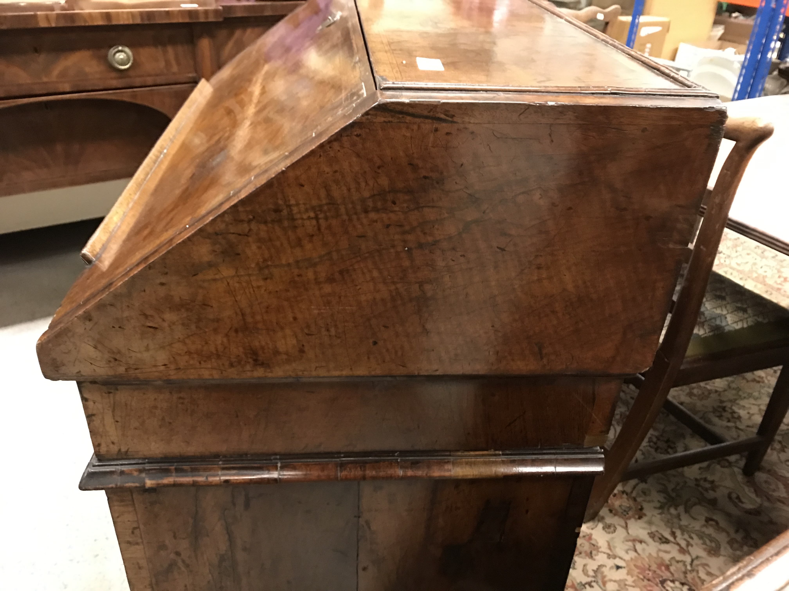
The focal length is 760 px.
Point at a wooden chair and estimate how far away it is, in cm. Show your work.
Location: (709, 343)
Edges: (593, 516), (769, 125)
Span in the image = sqrt((769 - 593)^2 + (516 - 125)^2) = 429 px
Physical span ≈ 75.6 cm
Depth = focal length * physical span / span in the image = 760 * 75.6 / 429 = 133.9 cm
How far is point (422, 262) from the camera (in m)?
0.786
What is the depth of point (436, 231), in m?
0.774
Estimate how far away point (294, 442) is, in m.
0.888
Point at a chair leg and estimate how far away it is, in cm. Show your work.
Location: (631, 433)
Edges: (587, 520), (667, 362)
Span in the image = sqrt((667 - 587)^2 + (520 - 362)^2) = 177 px
Physical span ≈ 30.9 cm
Depth = focal length * physical span / span in the image = 760 * 30.9 / 177 = 132.7 cm
